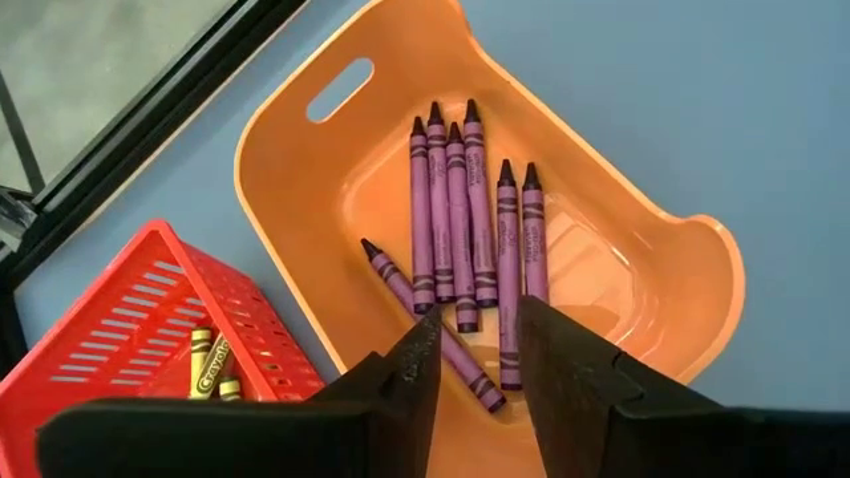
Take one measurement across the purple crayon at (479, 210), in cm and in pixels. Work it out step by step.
Actual size: about 9.1 cm
Edge pixels: (472, 100), (487, 307)
Size in pixels = sqrt((487 - 472)^2 + (307 - 100)^2) = 208 px
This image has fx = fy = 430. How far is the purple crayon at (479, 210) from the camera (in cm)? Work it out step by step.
Depth = focal length * actual size / size in pixels = 430 * 9.1 / 208 = 18.8 cm
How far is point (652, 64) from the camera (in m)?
0.18
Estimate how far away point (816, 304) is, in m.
0.14
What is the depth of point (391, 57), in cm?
17.6
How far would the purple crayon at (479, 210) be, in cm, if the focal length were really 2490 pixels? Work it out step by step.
Depth = focal length * actual size / size in pixels = 2490 * 9.1 / 208 = 108.9 cm
